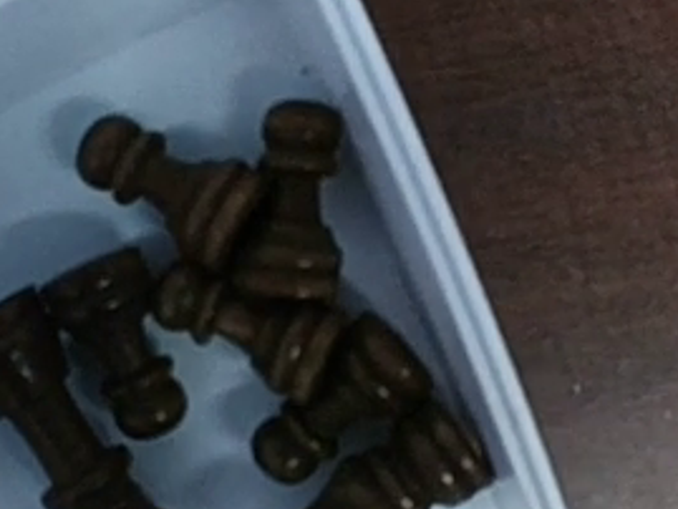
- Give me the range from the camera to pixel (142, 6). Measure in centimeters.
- 11.3 cm.
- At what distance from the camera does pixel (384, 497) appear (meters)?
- 0.117 m.
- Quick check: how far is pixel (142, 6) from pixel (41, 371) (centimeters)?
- 5.4 cm.
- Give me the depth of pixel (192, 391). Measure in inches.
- 5.1 in.
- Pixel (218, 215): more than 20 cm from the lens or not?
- No.
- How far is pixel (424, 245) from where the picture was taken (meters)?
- 0.096 m.
